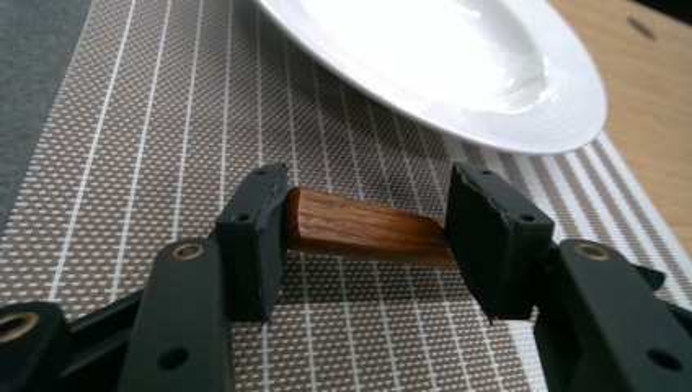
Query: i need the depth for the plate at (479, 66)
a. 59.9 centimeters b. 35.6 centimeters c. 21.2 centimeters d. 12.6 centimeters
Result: c
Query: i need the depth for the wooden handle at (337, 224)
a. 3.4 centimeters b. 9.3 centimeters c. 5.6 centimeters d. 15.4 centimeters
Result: b
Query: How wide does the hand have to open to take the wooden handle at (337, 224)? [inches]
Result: 0.6 inches
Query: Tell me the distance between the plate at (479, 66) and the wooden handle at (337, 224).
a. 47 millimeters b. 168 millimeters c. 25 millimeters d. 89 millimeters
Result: b
